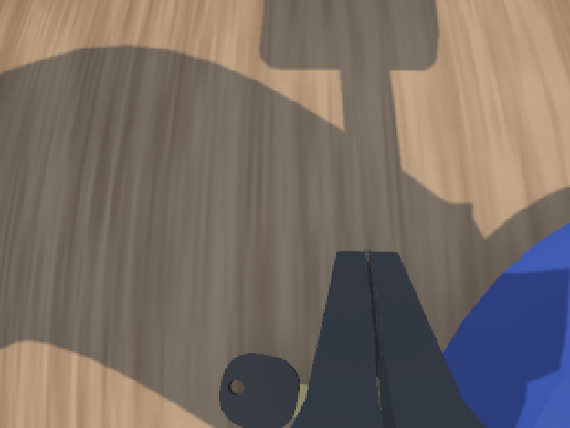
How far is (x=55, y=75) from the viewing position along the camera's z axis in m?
0.158

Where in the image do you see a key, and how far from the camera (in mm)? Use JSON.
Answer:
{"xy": [262, 392], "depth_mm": 118}

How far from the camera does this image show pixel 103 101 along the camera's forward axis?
0.498 ft

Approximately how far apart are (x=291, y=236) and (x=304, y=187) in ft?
0.047

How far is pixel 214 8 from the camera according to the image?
0.517 ft

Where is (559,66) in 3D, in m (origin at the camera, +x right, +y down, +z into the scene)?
(0.088, -0.046, 0.137)

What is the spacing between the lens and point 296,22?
0.498 ft

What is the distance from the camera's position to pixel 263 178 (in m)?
0.138

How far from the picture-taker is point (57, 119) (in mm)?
152

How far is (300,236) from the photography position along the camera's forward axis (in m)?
0.132

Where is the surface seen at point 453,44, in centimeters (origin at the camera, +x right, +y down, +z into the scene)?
(5.3, -5.3, 14.3)

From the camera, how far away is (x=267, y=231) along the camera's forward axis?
0.133 m
